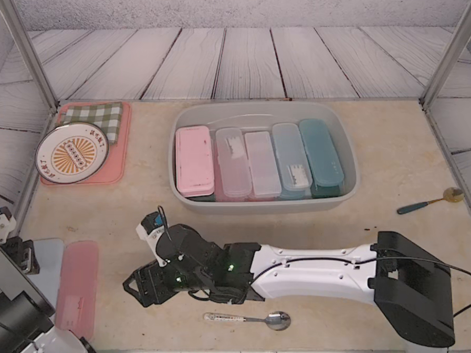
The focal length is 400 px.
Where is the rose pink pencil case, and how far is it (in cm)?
(77, 297), 83.6 cm
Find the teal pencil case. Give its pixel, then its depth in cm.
(325, 175), 101.1 cm
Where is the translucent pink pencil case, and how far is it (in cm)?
(266, 183), 99.3 cm
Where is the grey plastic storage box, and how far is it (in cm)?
(251, 117), 114.0 cm
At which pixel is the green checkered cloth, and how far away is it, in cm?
(106, 116), 118.1 cm
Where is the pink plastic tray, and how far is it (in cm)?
(114, 170), 106.5 cm
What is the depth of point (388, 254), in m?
0.480
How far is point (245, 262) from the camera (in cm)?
58.7
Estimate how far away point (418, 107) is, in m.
1.227
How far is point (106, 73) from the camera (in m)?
1.195
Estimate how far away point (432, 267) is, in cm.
49.2
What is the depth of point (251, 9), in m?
1.039
